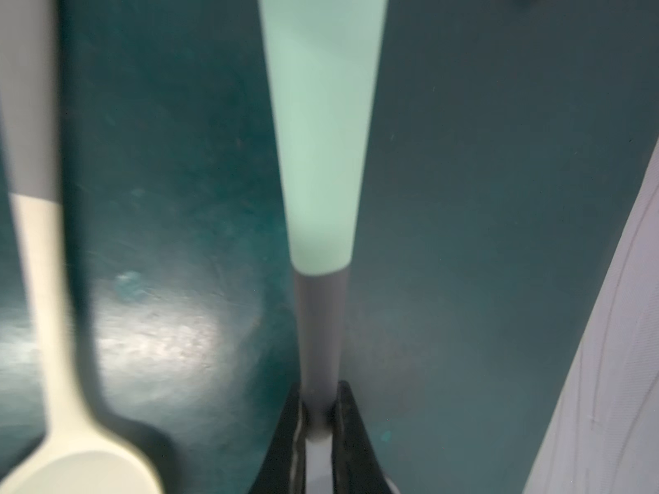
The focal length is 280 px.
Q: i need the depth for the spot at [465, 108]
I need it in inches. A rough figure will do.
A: 7
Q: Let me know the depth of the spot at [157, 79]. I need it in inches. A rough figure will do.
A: 5
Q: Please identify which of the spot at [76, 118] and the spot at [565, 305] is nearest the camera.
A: spot at [76, 118]
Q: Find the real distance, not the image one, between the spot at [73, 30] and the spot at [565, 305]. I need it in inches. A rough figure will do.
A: 15
